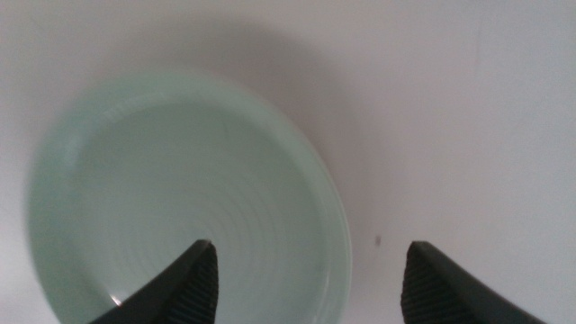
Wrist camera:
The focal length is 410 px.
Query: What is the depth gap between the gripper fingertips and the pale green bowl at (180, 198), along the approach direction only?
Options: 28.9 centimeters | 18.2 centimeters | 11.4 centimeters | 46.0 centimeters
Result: 11.4 centimeters
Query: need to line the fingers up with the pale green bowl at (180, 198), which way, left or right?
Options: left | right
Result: left
